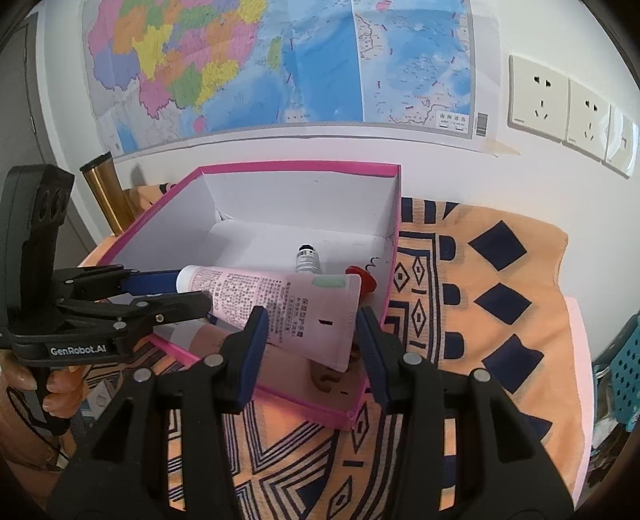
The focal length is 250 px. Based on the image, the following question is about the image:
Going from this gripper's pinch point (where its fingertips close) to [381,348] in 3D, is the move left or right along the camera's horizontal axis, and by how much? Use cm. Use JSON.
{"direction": "right", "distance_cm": 2.5}

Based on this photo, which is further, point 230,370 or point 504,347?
point 504,347

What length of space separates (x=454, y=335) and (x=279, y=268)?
0.715ft

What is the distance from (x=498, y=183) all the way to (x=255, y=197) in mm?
332

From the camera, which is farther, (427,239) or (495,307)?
(427,239)

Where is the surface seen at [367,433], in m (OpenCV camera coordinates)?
(0.046, 0.147, 0.155)

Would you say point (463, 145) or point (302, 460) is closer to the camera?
point (302, 460)

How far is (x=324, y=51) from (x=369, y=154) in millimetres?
144

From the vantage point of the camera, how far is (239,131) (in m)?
0.337

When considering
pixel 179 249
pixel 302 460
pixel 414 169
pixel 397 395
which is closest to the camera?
pixel 397 395

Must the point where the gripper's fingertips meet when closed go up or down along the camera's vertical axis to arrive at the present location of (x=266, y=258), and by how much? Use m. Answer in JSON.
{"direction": "up", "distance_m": 0.027}

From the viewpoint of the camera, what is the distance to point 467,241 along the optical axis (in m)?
0.263

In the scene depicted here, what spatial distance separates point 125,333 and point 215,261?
24.9 centimetres

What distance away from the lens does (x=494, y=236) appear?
24.1 cm

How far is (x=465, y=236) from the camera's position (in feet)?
0.860

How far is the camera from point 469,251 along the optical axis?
265 millimetres

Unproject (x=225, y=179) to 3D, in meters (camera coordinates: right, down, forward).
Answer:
(-0.125, -0.106, 0.339)

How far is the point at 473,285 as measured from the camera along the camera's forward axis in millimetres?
246

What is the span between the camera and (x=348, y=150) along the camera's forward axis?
0.974ft

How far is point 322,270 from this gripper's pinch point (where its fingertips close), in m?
0.164

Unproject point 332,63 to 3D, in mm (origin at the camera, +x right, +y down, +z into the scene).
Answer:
(26, -219, 226)

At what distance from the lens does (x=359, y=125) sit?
0.269 metres

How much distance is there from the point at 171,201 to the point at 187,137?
167 millimetres

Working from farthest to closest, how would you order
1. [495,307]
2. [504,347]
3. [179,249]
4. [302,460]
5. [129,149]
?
[129,149]
[179,249]
[495,307]
[504,347]
[302,460]

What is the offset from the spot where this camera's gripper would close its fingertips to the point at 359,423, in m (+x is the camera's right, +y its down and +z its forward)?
(0.040, 0.106, 0.034)

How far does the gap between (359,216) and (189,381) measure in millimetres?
276

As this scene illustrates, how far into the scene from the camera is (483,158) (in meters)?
0.223
